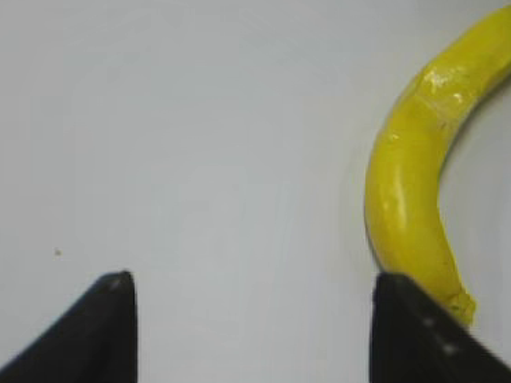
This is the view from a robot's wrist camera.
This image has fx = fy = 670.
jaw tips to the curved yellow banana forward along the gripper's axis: 0.167 m.
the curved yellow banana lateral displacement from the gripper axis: 0.069 m right.
